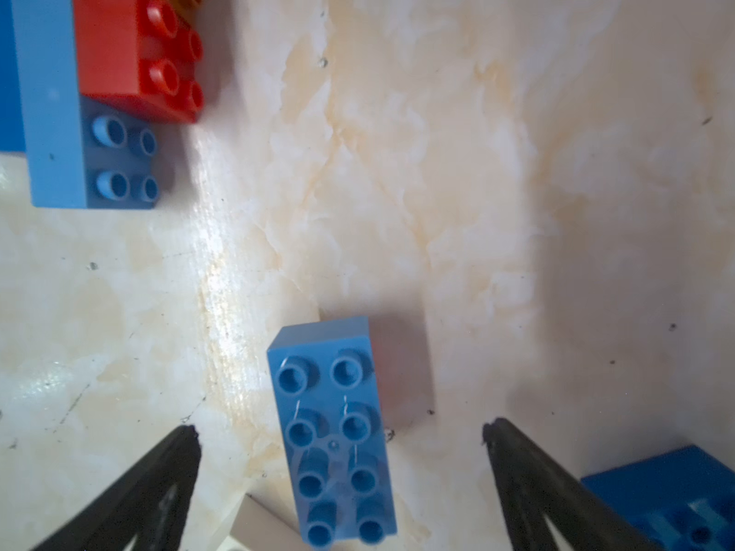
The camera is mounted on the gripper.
If I drew a straight line from the spot at pixel (492,114) to the light-blue eight-stud brick at (329,458), how long would it be? Report lengths in mm. Digits only. -> 126
Work out how far the light-blue eight-stud brick at (329,458) is from the camera's viewpoint. Report lengths in mm. Digits only. -> 97
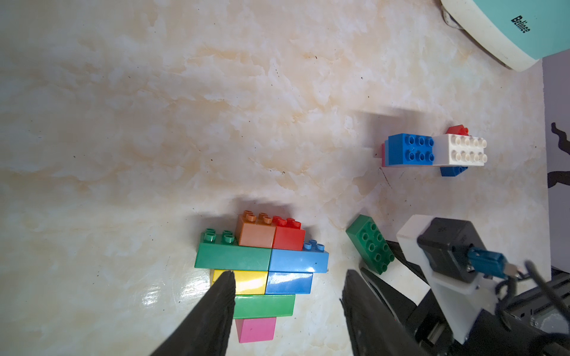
If I drew a straight line from the half-built heart at (278,262) to the spot at pixel (68,33), how long would it be? Report lengths in mm. Digits only. -> 244
Work out how far the counter at (153,123) is from the camera's viewpoint. Report lengths in mm. Digits only. -> 177
